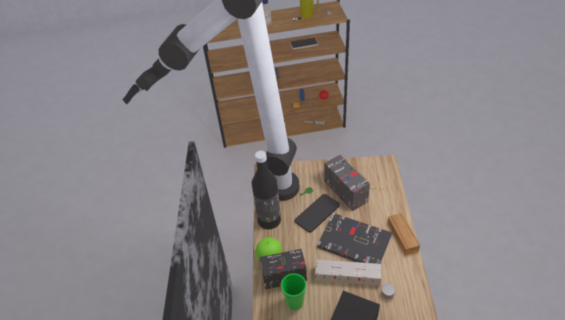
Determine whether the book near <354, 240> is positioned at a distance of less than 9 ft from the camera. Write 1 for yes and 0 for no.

1

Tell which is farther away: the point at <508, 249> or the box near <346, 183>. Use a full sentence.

Out of the point at <508, 249> and the box near <346, 183>, the one further from the camera is the point at <508, 249>.

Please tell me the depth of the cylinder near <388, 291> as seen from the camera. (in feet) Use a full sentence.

From where the picture was taken, the cylinder near <388, 291> is about 4.5 ft away.

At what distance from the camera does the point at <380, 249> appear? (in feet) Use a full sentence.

From the look of it, the point at <380, 249> is 4.8 ft from the camera.

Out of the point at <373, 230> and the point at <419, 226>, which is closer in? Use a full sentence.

Of the two, the point at <373, 230> and the point at <419, 226>, the one nearest the camera is the point at <373, 230>.

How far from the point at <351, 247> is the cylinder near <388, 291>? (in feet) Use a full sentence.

Measured in 3D, the distance from the cylinder near <388, 291> to the point at <351, 247> is 0.6 ft.

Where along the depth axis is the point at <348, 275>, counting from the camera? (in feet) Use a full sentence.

In this image, the depth of the point at <348, 275> is roughly 4.6 ft.

